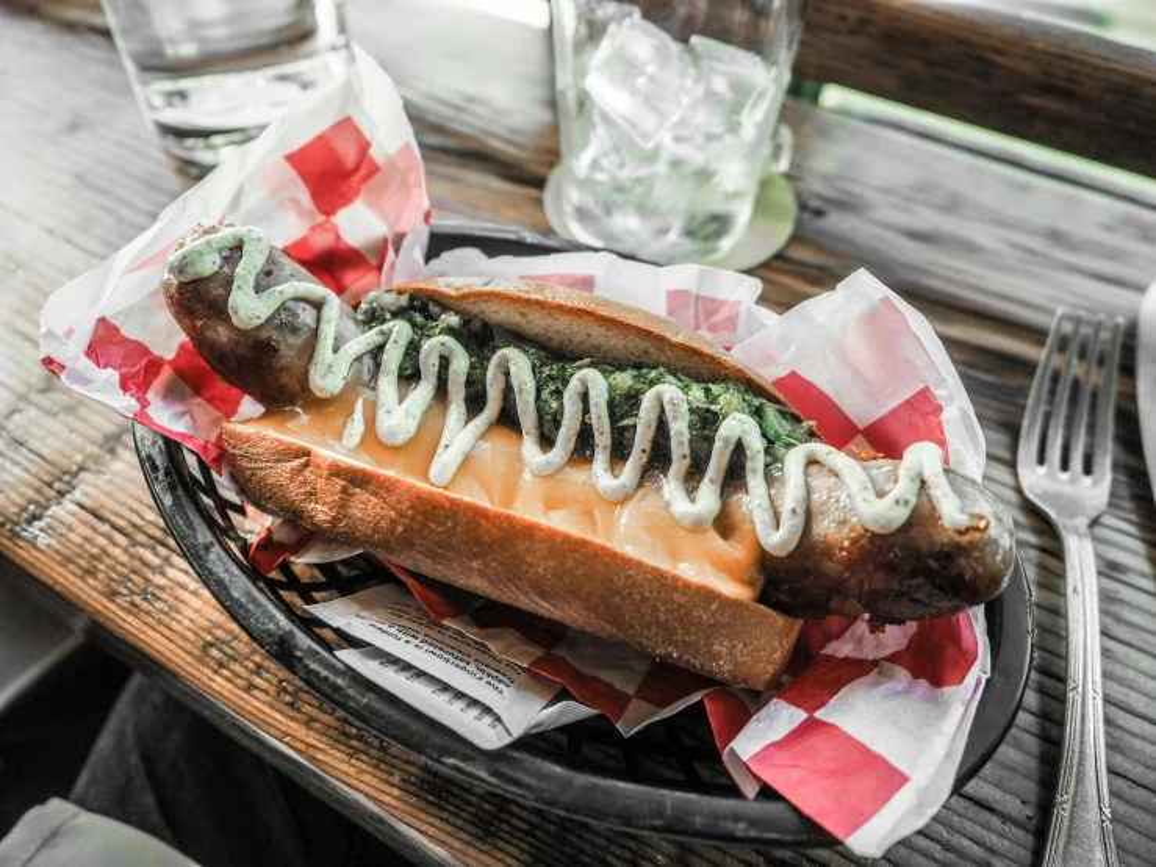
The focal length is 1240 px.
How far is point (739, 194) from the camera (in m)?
0.45
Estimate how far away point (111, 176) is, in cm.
49.9
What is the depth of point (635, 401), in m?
0.33
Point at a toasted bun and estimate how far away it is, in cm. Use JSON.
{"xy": [515, 559], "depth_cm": 31.0}
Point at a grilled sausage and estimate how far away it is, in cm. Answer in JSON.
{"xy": [262, 345], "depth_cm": 33.0}
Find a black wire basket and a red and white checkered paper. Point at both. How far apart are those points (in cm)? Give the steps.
Black wire basket: pixel (573, 750), depth: about 30.6 cm
Red and white checkered paper: pixel (815, 357), depth: about 35.2 cm
Difference across the image: about 12.1 cm
Depth difference = 35.2 - 30.6 = 4.6 cm
Straight-line distance = sqrt(difference across the image^2 + depth difference^2) = sqrt(12.1^2 + 4.6^2) = 12.9 cm
